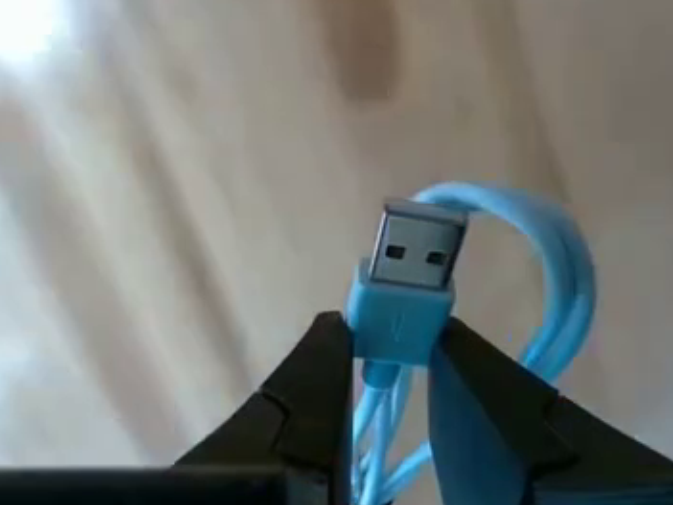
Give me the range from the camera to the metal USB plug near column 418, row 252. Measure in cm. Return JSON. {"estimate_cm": 9.1}
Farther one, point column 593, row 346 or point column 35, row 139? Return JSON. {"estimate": "point column 35, row 139"}
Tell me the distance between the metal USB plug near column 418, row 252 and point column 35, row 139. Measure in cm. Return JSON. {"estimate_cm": 13.6}
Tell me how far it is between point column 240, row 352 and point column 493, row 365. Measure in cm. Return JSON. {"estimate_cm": 10.7}
